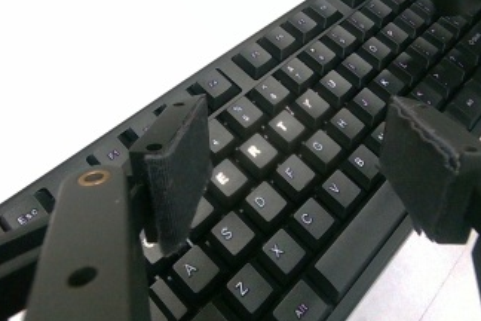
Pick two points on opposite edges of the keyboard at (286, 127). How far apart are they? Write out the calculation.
True span: about 13.0 cm
Edge pixels: (233, 48), (381, 268)
Apparent span = sqrt((381 - 233)^2 + (268 - 48)^2) = 265 px
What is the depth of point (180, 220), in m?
0.09
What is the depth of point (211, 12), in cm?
21.2
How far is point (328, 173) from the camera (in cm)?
15.0
